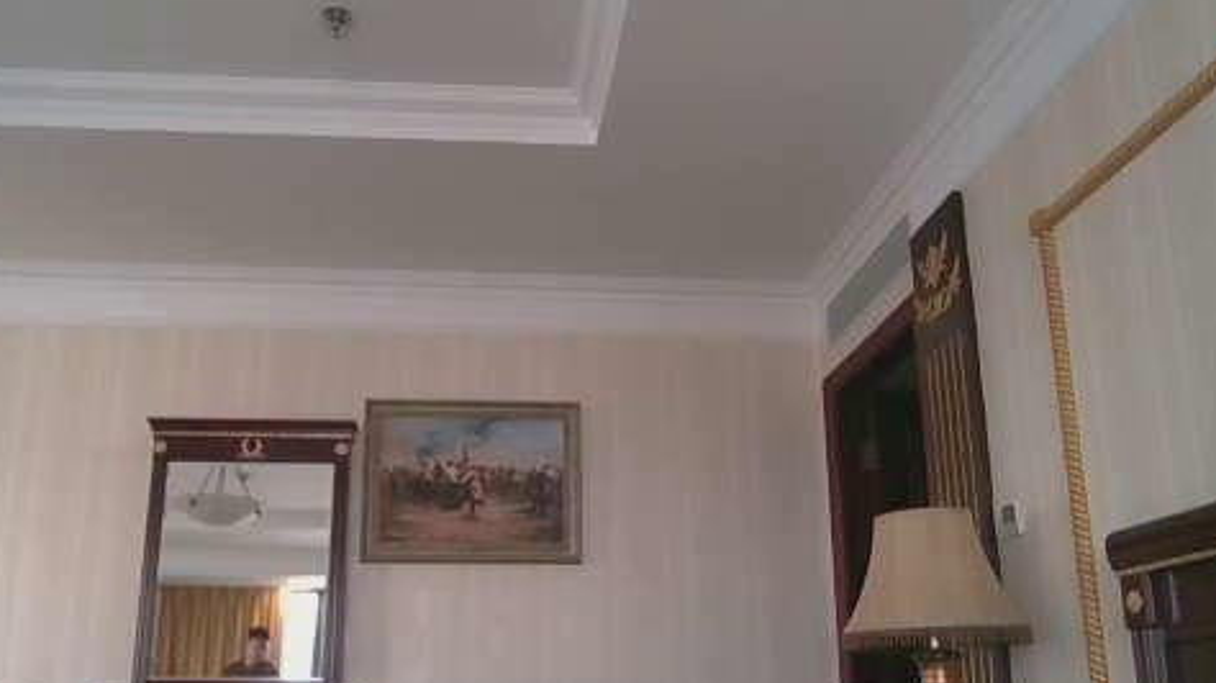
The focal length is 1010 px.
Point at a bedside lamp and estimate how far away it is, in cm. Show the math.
Position in the image: (935, 599)
Opposite edges: (865, 582), (1015, 641)
Apparent size = sqrt((1015 - 865)^2 + (641 - 582)^2) = 161 px
Real size: about 35.7 cm
Depth = focal length * real size / apparent size = 1010 * 35.7 / 161 = 224.0 cm
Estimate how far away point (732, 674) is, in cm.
358.5
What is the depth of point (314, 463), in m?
3.62
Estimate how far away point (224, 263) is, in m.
3.72
